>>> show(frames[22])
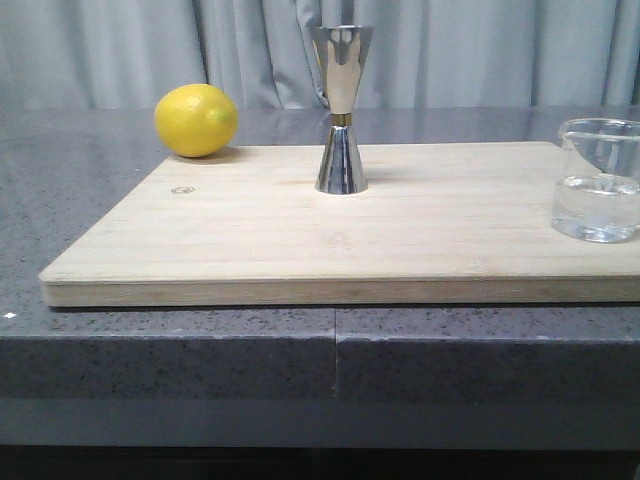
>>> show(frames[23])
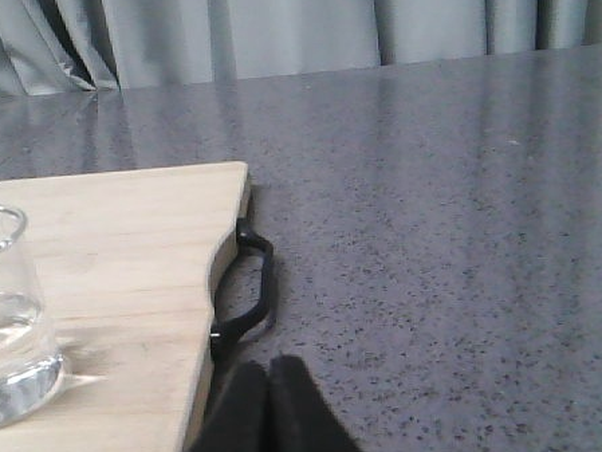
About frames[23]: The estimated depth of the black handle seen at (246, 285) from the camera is 0.32 m.
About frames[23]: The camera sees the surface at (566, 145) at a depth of 0.44 m.
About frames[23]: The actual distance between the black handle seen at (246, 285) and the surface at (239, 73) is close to 0.48 m.
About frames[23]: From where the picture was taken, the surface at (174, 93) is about 0.69 m away.
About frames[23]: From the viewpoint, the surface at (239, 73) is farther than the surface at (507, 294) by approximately 0.46 m.
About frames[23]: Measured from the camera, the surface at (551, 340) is 0.26 m away.
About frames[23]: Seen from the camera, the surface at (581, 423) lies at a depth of 0.22 m.
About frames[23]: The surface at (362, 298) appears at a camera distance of 0.30 m.
